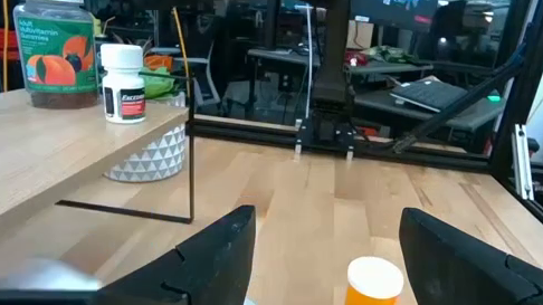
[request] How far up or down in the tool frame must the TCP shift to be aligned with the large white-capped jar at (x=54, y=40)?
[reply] 5cm up.
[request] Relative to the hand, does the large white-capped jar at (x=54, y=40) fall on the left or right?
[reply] Left.
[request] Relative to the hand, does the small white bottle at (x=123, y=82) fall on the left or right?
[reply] Left.
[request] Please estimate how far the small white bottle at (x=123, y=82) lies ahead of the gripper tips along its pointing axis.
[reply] Approximately 22cm.
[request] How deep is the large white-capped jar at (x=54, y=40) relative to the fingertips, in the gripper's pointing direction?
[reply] Approximately 25cm.
